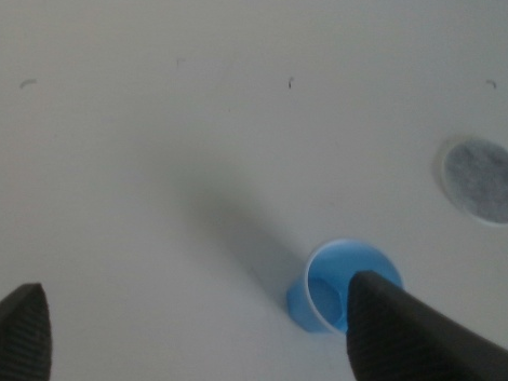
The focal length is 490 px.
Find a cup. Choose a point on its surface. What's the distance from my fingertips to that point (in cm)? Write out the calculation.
Where the fingertips would meet: at (202, 314), depth: about 11.9 cm
Cup: at (337, 295), depth: about 39.5 cm
Forward = object depth - fingertip depth = 39.5 - 11.9 = 27.6 cm
Right of the fingertips: about 11.8 cm
Down from the fingertips: about 5.6 cm
Distance = sqrt(forward^2 + right^2 + down^2) = sqrt(27.6^2 + 11.8^2 + 5.6^2) = 30.5 cm
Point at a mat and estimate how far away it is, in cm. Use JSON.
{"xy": [486, 178], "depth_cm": 48.3}
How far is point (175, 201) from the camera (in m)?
0.428
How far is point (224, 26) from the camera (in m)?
0.527
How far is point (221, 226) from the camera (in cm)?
42.3
